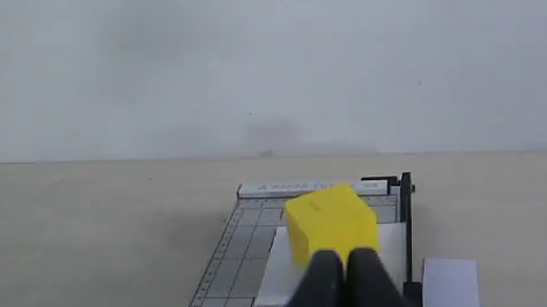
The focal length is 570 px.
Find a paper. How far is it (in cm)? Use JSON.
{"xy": [450, 279], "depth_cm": 52.8}
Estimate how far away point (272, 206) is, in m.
0.605
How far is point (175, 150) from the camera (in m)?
0.802
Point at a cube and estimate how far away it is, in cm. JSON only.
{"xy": [330, 218], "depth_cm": 46.3}
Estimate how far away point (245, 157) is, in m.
0.795
